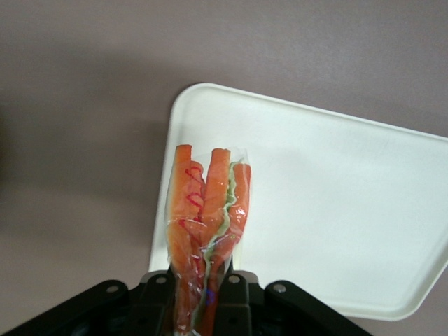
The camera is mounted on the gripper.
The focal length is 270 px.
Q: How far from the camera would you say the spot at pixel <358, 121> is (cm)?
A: Close to 28.6 centimetres.
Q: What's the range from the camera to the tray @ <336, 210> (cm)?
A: Roughly 32.6 centimetres.
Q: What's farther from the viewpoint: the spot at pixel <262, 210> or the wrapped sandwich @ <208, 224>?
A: My answer is the spot at pixel <262, 210>.
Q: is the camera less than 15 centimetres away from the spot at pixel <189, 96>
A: Nope.
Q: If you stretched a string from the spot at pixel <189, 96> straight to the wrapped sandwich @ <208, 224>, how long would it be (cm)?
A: Straight line: 16.5 centimetres.
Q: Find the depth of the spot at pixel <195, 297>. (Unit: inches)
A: Its depth is about 4.5 inches.
